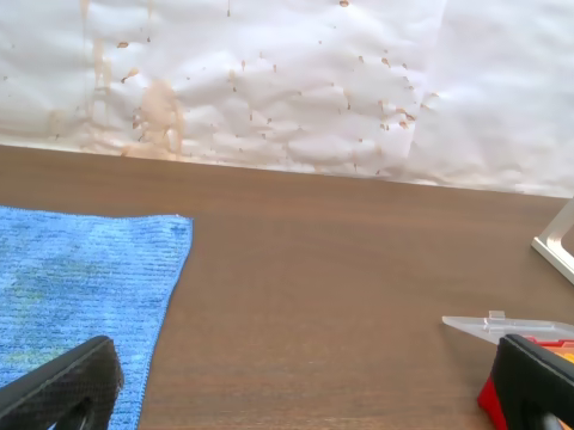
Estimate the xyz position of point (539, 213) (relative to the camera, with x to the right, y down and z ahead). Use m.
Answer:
(0.408, -0.003, 0.610)

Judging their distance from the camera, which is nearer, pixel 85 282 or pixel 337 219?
pixel 85 282

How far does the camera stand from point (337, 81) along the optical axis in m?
0.570

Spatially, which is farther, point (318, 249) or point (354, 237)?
point (354, 237)

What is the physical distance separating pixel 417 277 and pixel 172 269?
25.7cm

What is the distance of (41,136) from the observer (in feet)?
1.892

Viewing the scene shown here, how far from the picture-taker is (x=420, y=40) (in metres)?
0.552

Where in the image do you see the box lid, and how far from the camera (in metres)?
[520, 326], 0.364 metres

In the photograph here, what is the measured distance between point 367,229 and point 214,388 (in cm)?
29.0

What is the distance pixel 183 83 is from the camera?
0.557m

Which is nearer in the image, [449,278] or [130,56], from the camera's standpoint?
[449,278]

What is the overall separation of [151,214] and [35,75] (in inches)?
10.92

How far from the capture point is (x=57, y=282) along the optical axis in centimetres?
34.0

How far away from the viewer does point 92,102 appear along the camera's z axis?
0.559m

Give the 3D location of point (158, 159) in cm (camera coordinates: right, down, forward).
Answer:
(-19.7, -8.5, 60.0)

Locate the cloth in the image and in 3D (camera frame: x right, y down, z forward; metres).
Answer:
(30, 299), at (-0.210, 0.069, 0.320)

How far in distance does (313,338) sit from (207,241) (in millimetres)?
166

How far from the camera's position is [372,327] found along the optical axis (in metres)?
0.345

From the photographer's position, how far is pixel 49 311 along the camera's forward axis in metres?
0.312
